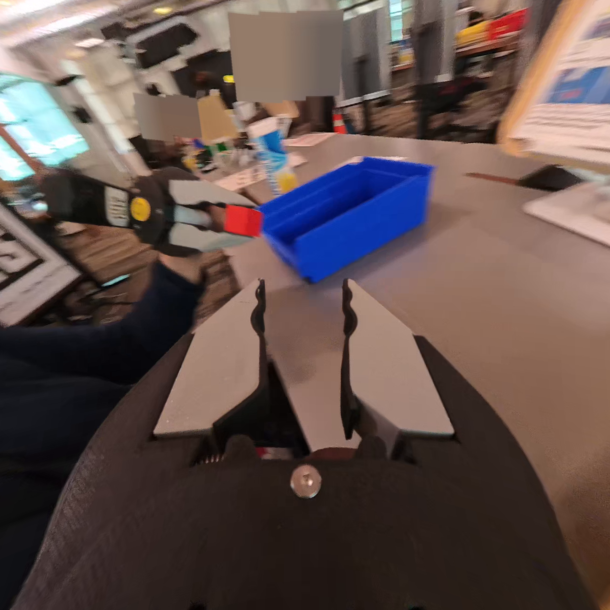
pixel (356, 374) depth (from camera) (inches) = 3.0
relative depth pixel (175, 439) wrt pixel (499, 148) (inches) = -23.2
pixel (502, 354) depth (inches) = 11.1
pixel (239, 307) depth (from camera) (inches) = 4.2
